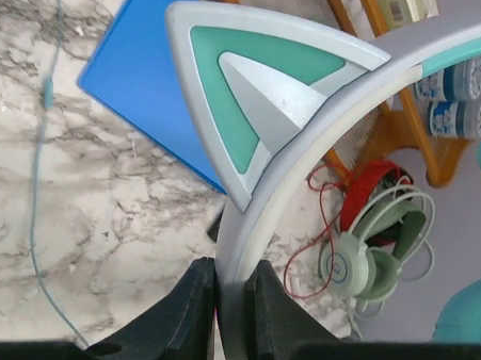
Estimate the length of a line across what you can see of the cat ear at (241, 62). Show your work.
Actual size ≈ 4.3 cm
Edge pixels: (178, 2), (305, 124)
Size in the image = √((305 − 178)² + (124 − 2)²) = 176 px
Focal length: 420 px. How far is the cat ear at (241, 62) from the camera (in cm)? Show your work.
Distance = focal length × actual size / size in the image = 420 × 4.3 / 176 = 10.3 cm
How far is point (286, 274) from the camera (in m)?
0.68
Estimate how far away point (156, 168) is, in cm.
46.3
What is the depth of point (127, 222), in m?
0.45
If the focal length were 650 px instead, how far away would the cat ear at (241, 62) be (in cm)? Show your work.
Distance = focal length × actual size / size in the image = 650 × 4.3 / 176 = 15.9 cm
